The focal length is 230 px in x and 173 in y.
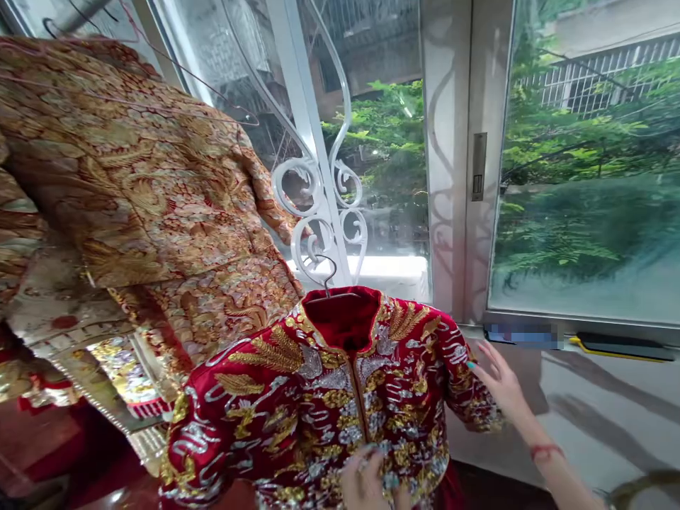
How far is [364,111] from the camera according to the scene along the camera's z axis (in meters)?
2.586

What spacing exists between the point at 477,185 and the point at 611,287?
484 millimetres

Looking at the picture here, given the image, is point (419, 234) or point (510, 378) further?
point (419, 234)

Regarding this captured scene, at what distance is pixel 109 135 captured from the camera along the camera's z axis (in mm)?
379

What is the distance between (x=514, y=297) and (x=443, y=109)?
64.6 centimetres

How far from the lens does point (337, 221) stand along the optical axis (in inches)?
14.92

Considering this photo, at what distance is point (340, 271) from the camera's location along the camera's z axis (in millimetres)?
407

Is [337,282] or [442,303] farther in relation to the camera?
[442,303]

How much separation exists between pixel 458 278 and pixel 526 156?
91.11 inches

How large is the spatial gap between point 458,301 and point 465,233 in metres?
0.284

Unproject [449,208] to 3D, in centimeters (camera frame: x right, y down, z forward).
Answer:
(27.2, -15.5, 53.5)

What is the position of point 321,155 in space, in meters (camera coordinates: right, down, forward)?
(-0.025, -0.190, 0.329)

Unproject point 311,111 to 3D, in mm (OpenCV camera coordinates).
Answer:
(-36, -251, 303)

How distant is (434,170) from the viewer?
515 mm

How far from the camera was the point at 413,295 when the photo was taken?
3.306 ft

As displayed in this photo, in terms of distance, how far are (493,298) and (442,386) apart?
360mm

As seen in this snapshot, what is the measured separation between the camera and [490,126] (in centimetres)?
42.5

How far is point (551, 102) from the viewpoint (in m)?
3.784

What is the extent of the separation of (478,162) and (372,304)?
18.35 inches

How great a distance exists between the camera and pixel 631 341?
53.3 cm
